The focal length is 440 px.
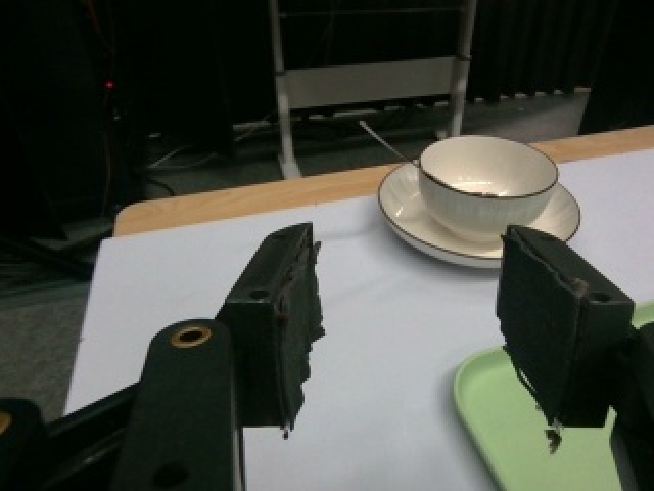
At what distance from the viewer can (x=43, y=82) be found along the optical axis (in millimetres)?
1266

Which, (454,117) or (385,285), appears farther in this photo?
(454,117)

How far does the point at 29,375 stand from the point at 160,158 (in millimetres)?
1110

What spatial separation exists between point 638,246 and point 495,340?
19.3cm

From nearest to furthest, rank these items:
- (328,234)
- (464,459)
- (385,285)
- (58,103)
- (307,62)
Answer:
(464,459)
(385,285)
(328,234)
(58,103)
(307,62)

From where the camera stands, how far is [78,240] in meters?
1.45

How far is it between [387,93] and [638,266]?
5.289 feet

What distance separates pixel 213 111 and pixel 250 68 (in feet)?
1.65

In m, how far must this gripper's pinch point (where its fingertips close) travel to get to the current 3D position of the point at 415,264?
0.27

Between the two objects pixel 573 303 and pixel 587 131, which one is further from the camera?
pixel 587 131

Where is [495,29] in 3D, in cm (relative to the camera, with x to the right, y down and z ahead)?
(85.7, -109.8, 217.1)

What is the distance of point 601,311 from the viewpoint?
6.9 centimetres

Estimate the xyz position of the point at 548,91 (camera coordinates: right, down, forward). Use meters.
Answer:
(1.301, -0.907, 2.481)

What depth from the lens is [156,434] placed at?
2.14 inches

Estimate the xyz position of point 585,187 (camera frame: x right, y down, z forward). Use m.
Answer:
(0.287, -0.065, 0.466)

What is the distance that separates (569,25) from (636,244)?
2.42m

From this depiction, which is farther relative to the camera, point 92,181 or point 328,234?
point 92,181

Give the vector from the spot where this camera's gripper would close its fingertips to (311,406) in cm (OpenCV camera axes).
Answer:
(-2.9, 8.9, 15.4)

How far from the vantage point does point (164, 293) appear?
1.157 feet

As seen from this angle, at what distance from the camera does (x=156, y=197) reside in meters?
1.72

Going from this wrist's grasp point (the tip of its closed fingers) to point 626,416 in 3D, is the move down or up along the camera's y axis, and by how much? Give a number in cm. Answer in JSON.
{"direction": "down", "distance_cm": 2.1}

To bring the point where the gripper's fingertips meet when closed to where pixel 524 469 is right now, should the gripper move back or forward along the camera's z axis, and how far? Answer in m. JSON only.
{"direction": "forward", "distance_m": 0.113}

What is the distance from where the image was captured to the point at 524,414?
249mm

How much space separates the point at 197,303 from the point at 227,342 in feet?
0.93

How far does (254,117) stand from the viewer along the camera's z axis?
2.17 m

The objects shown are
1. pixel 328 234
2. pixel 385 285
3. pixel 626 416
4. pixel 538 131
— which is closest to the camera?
pixel 626 416

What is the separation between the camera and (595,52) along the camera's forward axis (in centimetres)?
238.0
